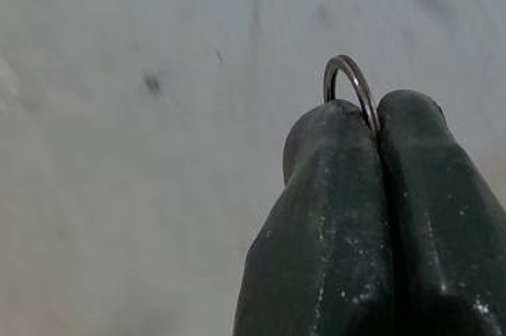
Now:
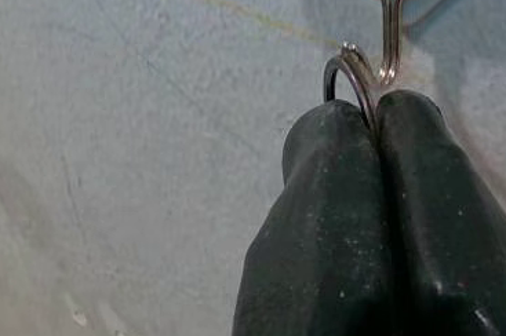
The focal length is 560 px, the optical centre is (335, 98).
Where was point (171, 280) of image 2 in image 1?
[77, 21]
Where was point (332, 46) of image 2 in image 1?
out of view
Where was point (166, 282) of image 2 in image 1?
[71, 25]
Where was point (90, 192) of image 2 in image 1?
out of view
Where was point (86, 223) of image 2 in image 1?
out of view
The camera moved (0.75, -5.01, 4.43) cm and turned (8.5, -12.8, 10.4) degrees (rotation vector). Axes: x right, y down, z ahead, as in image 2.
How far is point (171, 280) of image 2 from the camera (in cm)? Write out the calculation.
In image 1: (77, 21)
Lens distortion: small
With the camera's turn undone = (77, 21) rotated by (-8.5, 12.8, -10.4) degrees = (215, 140)
Shift in y = 140 - 280 = -140 px
Pixels from centre = 140 - 98 = 42 px
Depth = (focal length * move down - pixels from centre * move ahead) / shift = (560 * (-5.01) - 42 * 4.43) / (-140) = (-2805.6 - 186.06) / (-140) = -2991.66 / (-140) = 21.4 cm
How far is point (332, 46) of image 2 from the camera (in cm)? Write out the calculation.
In image 1: out of view, so can't triangulate
Depth ≈ 13.1 cm
